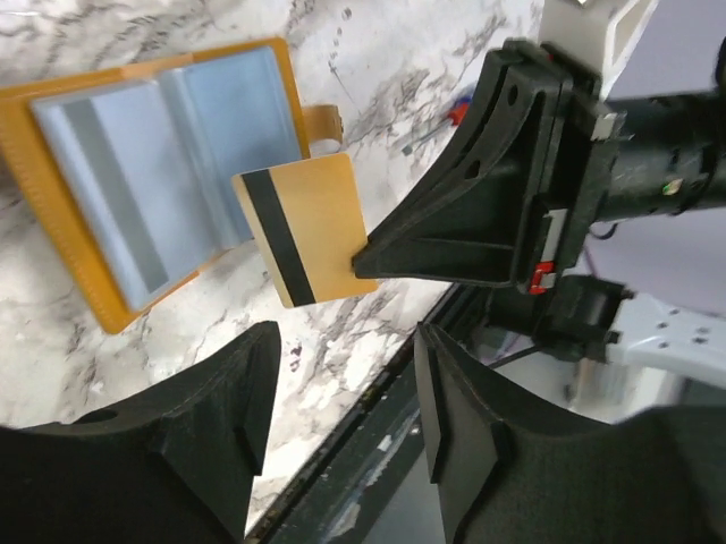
(1) Determine the physical width of the yellowish card at pixel 304,227. In metres, please. No need to be exact. Format: JSON
Solution: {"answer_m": 0.05}
(2) Report the point-to-point distance between the yellowish card at pixel 304,227 and the card holder at pixel 159,160. In metres, please. No need to be exact. Format: JSON
Solution: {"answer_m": 0.07}
(3) Can you tell how far the yellowish card at pixel 304,227 is from the camera in metres? No need to be exact. Format: JSON
Solution: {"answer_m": 0.21}
